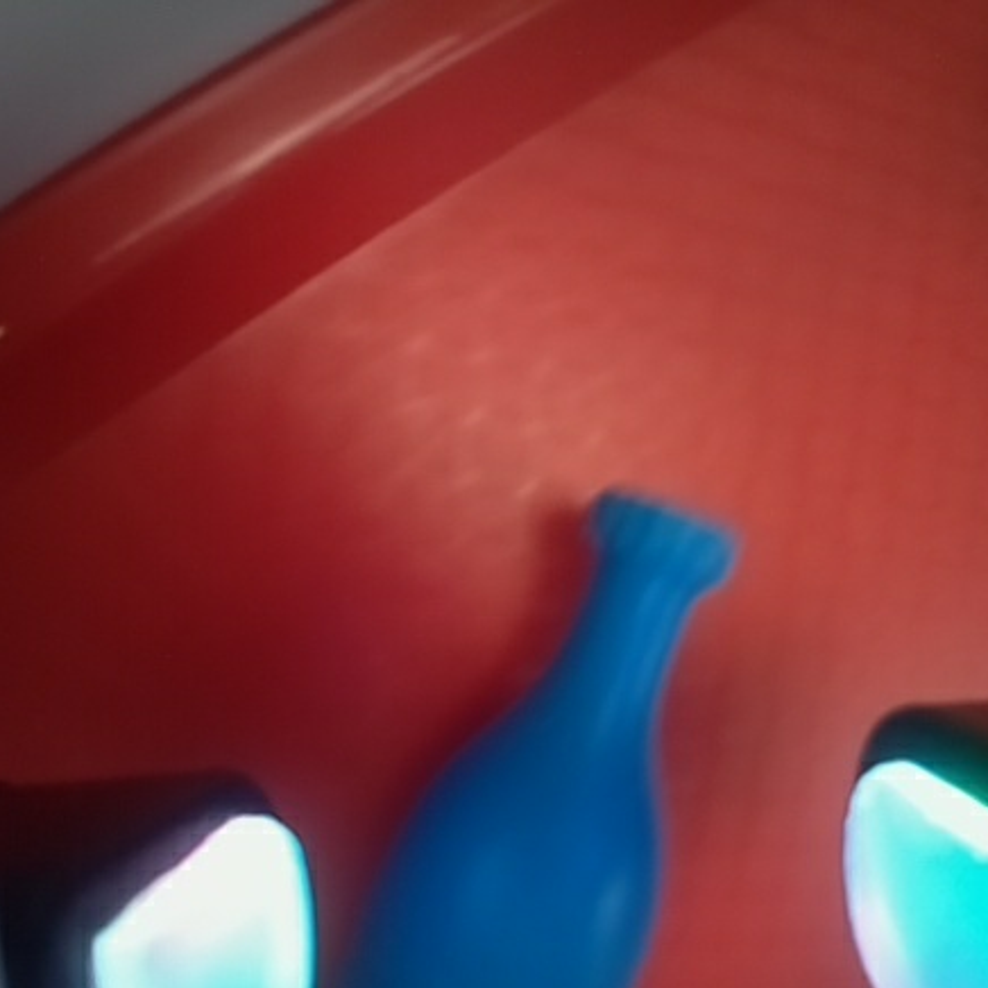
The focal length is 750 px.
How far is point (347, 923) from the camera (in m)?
0.100
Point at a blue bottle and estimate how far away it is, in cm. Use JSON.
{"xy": [513, 912], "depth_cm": 7.8}
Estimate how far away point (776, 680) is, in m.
0.115
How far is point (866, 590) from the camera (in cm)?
11.8
